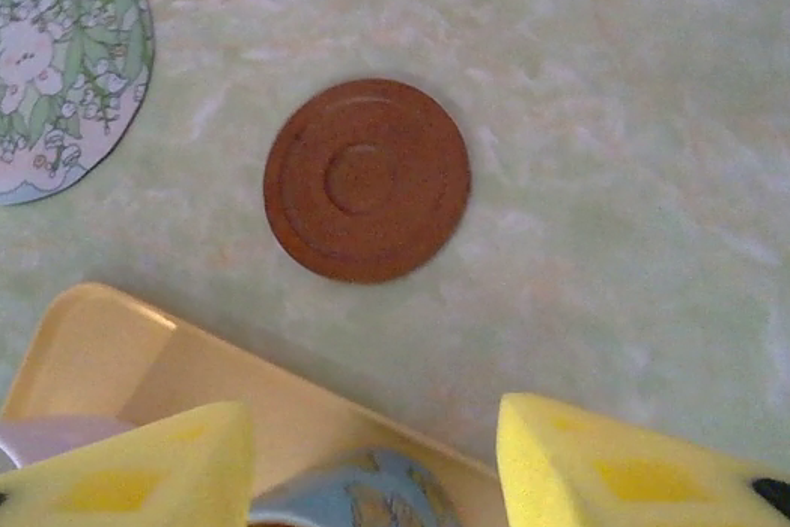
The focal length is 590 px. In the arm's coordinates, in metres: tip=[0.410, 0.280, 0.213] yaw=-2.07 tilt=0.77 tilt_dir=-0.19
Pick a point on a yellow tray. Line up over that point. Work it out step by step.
Yellow tray: at (137, 362)
Going straight down, the gripper lands at: (492, 386)
Error right in the picture ≈ -0.190 m
Error up in the picture ≈ 0.015 m
Picture right, in the arm's axes = (cos(yaw), sin(yaw)) = (cos(-2.07), sin(-2.07)) = (-0.479, -0.878)
Picture up, in the arm's axes = (-sin(yaw), cos(yaw)) = (0.878, -0.479)
Move = error right × picture right + error up × picture up = -0.190 × (-0.479, -0.878) + 0.015 × (0.878, -0.479) = (0.104, 0.160) m
Target = tip + move = (0.410, 0.280) + (0.104, 0.160) = (0.514, 0.440) m
Distance to move = √(0.104² + 0.160²) = 0.191 m
Lined up to begin with (within 0.02 m)? 0.191 ≥ 0.02, so no
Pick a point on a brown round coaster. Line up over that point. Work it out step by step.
Brown round coaster: at (367, 178)
Going straight down, the gripper lands at: (492, 386)
Error right in the picture ≈ -0.055 m
Error up in the picture ≈ 0.105 m
Picture right, in the arm's axes = (cos(yaw), sin(yaw)) = (cos(-2.07), sin(-2.07)) = (-0.479, -0.878)
Picture up, in the arm's axes = (-sin(yaw), cos(yaw)) = (0.878, -0.479)
Move = error right × picture right + error up × picture up = -0.055 × (-0.479, -0.878) + 0.105 × (0.878, -0.479) = (0.119, -0.002) m
Target = tip + move = (0.410, 0.280) + (0.119, -0.002) = (0.529, 0.278) m
Distance to move = √(0.119² + (-0.002)²) = 0.119 m
Lined up to begin with (within 0.02 m)? 0.119 ≥ 0.02, so no
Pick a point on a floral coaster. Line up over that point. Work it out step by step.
Floral coaster: at (42, 80)
Going straight down, the gripper lands at: (492, 386)
Error right in the picture ≈ -0.280 m
Error up in the picture ≈ 0.198 m
Picture right, in the arm's axes = (cos(yaw), sin(yaw)) = (cos(-2.07), sin(-2.07)) = (-0.479, -0.878)
Picture up, in the arm's axes = (-sin(yaw), cos(yaw)) = (0.878, -0.479)
Move = error right × picture right + error up × picture up = -0.280 × (-0.479, -0.878) + 0.198 × (0.878, -0.479) = (0.308, 0.151) m
Target = tip + move = (0.410, 0.280) + (0.308, 0.151) = (0.718, 0.431) m
Distance to move = √(0.308² + 0.151²) = 0.343 m
Lined up to begin with (within 0.02 m)? 0.343 ≥ 0.02, so no
